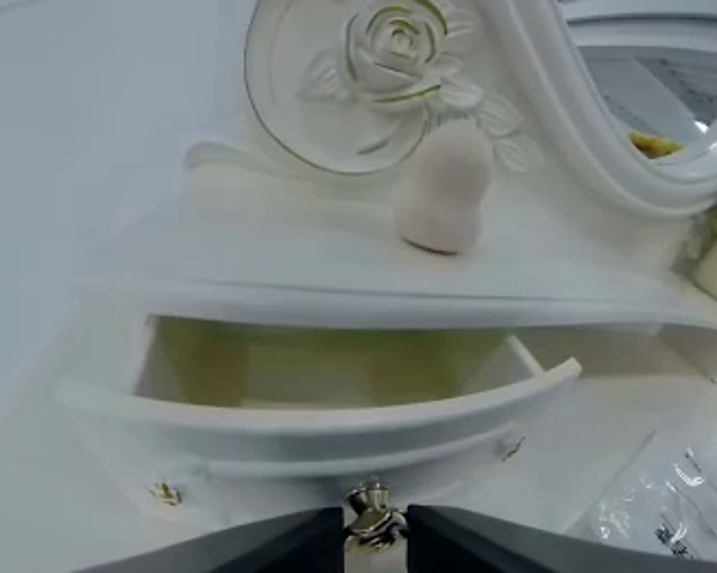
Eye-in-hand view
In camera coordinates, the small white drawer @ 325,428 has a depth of 8 centimeters.
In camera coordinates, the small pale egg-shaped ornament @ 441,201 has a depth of 14 centimeters.
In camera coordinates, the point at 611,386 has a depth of 22 centimeters.
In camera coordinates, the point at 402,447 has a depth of 9 centimeters.
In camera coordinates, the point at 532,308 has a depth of 12 centimeters.
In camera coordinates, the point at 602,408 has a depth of 20 centimeters.
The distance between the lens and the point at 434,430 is 9 centimeters.
